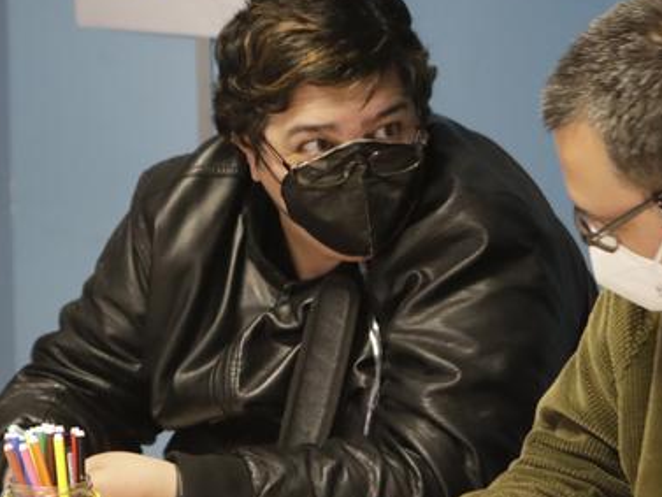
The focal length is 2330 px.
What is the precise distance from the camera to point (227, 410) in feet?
8.43

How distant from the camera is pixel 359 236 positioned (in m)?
2.45

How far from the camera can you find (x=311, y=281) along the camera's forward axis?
257 centimetres

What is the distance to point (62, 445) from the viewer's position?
7.09 feet

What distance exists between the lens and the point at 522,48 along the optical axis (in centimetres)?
340

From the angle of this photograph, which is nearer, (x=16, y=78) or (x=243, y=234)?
(x=243, y=234)

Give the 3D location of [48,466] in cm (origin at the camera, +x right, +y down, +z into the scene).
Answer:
(-26, 20, 217)

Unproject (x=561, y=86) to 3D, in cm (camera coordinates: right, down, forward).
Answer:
(19, -13, 191)

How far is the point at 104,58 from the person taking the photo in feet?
12.3

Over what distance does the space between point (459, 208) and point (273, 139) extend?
207 millimetres

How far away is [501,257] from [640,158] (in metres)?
0.60

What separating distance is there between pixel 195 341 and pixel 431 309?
0.30m

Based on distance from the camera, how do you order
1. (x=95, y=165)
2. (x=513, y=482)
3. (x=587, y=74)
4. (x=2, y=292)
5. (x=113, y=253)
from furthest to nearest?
(x=2, y=292), (x=95, y=165), (x=113, y=253), (x=513, y=482), (x=587, y=74)

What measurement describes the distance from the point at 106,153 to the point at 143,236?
1.13 meters

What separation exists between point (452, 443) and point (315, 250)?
0.98 ft

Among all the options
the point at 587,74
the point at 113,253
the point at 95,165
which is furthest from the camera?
the point at 95,165

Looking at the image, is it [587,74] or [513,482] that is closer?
[587,74]

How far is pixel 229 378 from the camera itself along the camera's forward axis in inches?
101

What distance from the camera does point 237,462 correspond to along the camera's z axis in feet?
7.43

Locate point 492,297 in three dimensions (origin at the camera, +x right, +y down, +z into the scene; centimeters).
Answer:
(17, 5, 245)

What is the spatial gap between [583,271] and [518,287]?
167 millimetres

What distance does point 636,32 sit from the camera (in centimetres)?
188

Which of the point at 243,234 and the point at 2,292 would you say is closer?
the point at 243,234
